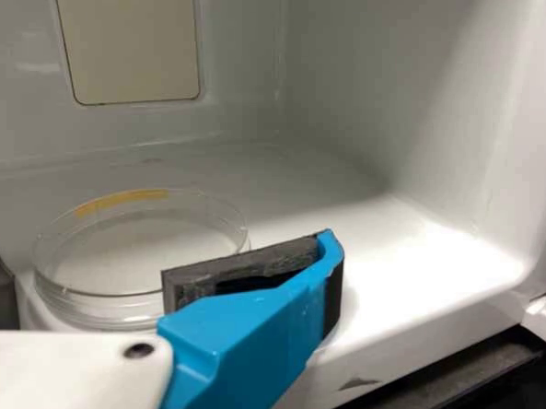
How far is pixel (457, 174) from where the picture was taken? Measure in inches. 8.6 inches
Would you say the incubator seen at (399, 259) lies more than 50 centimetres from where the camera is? no
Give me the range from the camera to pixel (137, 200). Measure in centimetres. 23.6 centimetres
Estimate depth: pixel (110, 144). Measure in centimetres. 34.8 centimetres
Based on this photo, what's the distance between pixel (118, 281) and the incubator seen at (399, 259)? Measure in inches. 5.3 inches
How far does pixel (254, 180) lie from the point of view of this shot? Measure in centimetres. 29.2 centimetres
